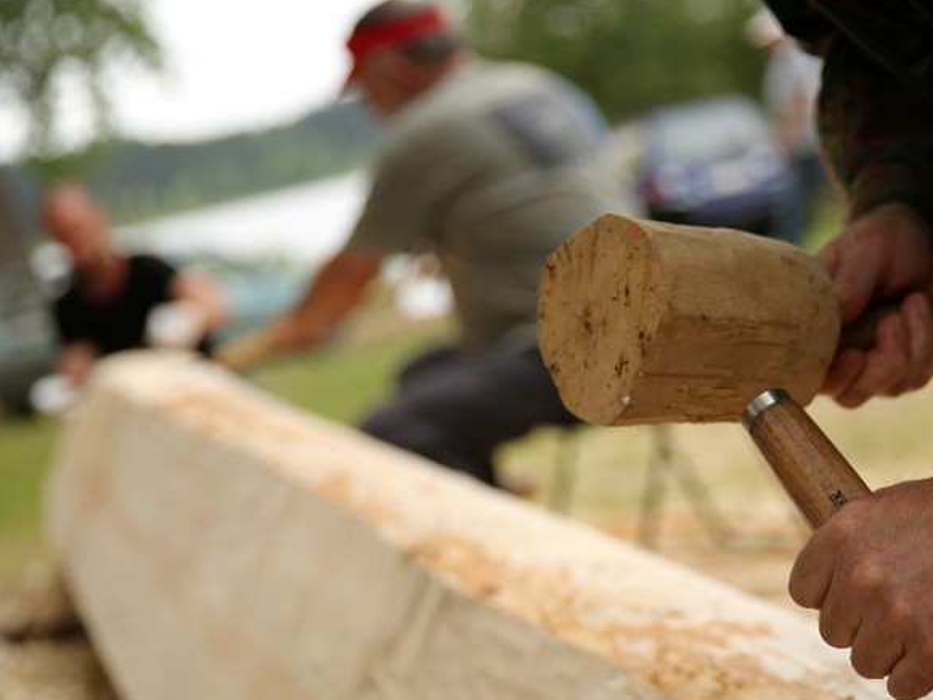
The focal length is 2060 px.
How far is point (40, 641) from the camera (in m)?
4.608
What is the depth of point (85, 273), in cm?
586.5
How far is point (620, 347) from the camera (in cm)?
197.9
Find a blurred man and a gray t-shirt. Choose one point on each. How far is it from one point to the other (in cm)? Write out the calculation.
Blurred man: at (477, 225), depth: about 405.3 cm
Gray t-shirt: at (490, 187), depth: about 402.2 cm
Offset in the image plane: about 7.7 cm
Depth offset = 405.3 - 402.2 = 3.1 cm
Distance = sqrt(offset in the image plane^2 + depth offset^2) = sqrt(7.7^2 + 3.1^2) = 8.3 cm
